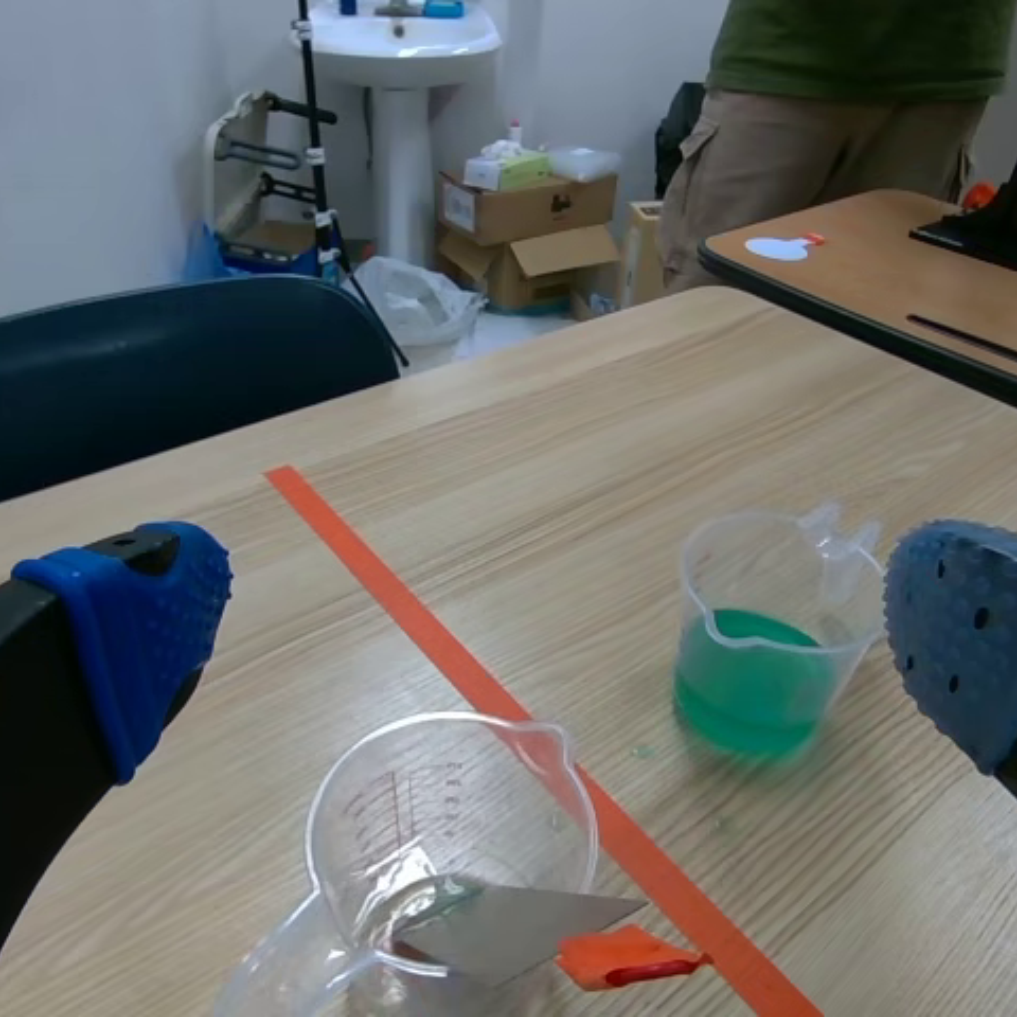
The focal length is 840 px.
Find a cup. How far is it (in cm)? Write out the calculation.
Location: (784, 613)
Edges: (773, 756), (785, 515)
Apparent size = sqrt((785 - 773)^2 + (756 - 515)^2) = 241 px
True size ≈ 11.4 cm
Distance from the camera = focal length * true size / apparent size = 840 * 11.4 / 241 = 39.7 cm
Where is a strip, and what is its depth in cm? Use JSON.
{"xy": [628, 846], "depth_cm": 35.6}
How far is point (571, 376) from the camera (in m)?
0.690
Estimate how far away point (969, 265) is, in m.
0.913
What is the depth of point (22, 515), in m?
0.518
